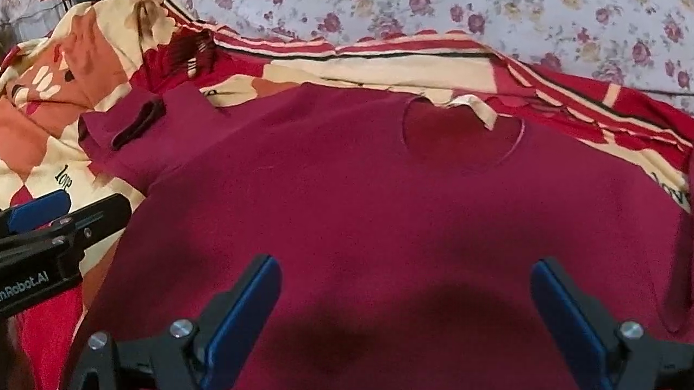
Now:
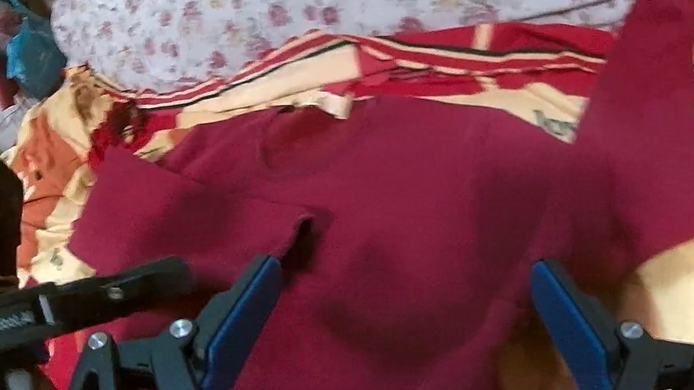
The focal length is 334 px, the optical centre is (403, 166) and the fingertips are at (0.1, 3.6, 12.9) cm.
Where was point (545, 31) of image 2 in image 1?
[658, 107]
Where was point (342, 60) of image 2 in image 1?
[478, 71]
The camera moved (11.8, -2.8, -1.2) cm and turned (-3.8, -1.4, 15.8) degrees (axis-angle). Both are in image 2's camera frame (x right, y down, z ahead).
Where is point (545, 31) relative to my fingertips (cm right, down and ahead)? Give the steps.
Match in image 1: (658, 107)
Lens distortion: too large to triangulate
Estimated depth ≈ 28.0 cm
Right of the camera ≈ 13.6 cm
Down from the camera ≈ -12.9 cm
Offset = (right, down, depth) − fingertips = (13.6, -12.9, 28.0) − (0.1, 3.6, 12.9) = (13.5, -16.5, 15.1) cm
Between the fingers? no
